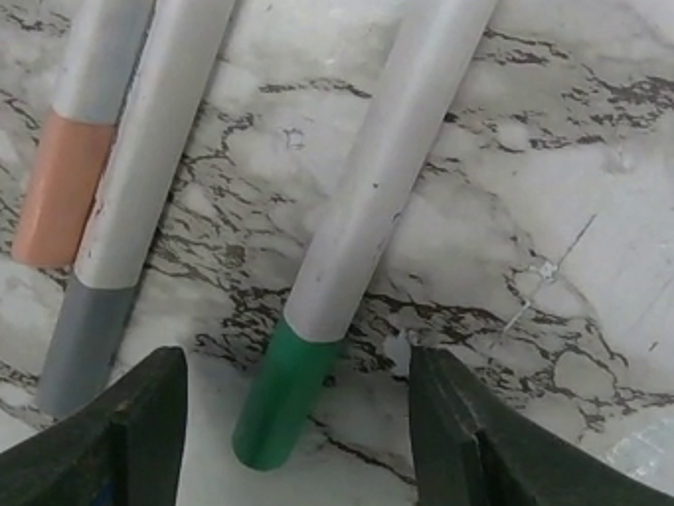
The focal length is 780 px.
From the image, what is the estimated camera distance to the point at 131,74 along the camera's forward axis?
139 mm

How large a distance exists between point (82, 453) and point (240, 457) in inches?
2.60

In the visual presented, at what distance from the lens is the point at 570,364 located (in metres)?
0.148

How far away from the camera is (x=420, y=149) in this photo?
138 mm

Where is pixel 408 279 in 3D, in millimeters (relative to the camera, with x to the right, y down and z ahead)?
(14, 5, 149)

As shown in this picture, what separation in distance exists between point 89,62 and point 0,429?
0.282 feet

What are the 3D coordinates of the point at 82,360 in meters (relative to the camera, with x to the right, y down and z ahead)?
(-0.051, 0.021, 0.153)

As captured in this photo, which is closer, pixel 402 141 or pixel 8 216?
pixel 402 141

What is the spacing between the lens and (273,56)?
14.2cm

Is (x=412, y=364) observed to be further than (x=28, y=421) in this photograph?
No

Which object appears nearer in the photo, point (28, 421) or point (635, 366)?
point (635, 366)

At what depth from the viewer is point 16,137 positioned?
0.502 ft

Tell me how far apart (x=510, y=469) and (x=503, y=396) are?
0.067m

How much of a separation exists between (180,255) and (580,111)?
0.262 feet

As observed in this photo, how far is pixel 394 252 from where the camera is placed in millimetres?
148

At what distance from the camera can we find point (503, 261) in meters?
0.145

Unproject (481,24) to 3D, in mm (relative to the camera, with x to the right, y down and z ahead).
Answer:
(24, -38, 131)

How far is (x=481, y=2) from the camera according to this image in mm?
130

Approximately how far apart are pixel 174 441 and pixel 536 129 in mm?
83

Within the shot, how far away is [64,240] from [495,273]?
8.2cm

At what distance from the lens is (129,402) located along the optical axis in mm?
110
